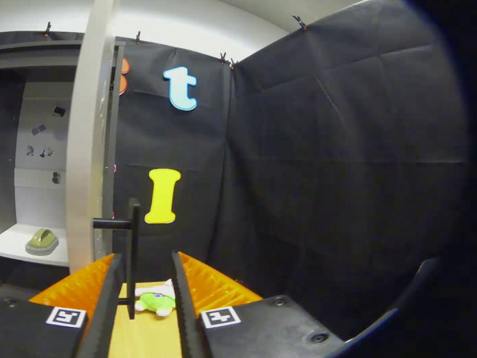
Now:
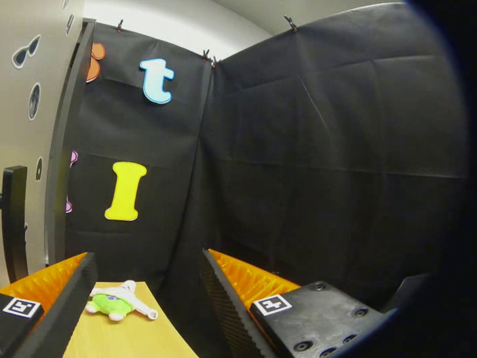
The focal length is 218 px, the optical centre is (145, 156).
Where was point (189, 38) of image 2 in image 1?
[205, 42]
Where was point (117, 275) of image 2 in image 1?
[158, 276]
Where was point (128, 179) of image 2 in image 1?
[164, 184]
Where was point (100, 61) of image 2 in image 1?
[125, 75]
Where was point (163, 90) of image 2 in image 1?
[188, 97]
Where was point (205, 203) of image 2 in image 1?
[238, 201]
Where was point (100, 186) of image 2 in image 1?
[138, 193]
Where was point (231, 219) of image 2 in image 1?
[263, 215]
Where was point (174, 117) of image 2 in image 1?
[201, 121]
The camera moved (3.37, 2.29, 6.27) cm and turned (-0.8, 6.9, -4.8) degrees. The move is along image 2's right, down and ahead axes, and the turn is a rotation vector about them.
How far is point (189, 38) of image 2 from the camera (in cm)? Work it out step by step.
In image 1: (205, 42)
Lens distortion: too large to triangulate
Depth ≈ 132.2 cm
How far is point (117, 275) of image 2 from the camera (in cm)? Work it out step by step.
In image 1: (158, 276)
Lens distortion: too large to triangulate
Depth ≈ 101.9 cm
